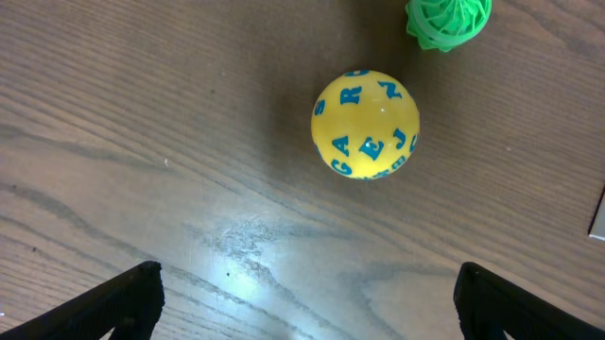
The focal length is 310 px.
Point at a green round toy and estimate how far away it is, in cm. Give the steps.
Position in the image: (446, 22)
Opposite edges: (407, 25), (484, 25)
Span in pixels = 484 - 407 = 77 px
Actual span ≈ 4.8 cm
Distance = focal length · actual span / span in pixels = 310 · 4.8 / 77 = 19.3 cm
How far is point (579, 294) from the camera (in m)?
0.232
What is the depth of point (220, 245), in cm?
22.9
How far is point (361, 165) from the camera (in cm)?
17.1
